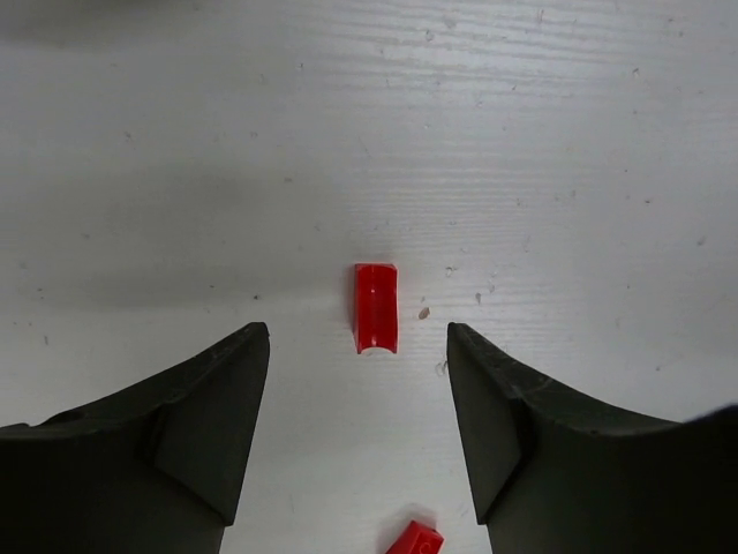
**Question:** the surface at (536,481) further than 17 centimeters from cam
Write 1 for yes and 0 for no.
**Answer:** 0

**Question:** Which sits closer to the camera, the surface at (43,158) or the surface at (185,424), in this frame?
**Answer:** That would be the surface at (185,424).

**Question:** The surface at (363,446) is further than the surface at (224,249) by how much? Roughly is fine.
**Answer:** Roughly 4 centimeters.

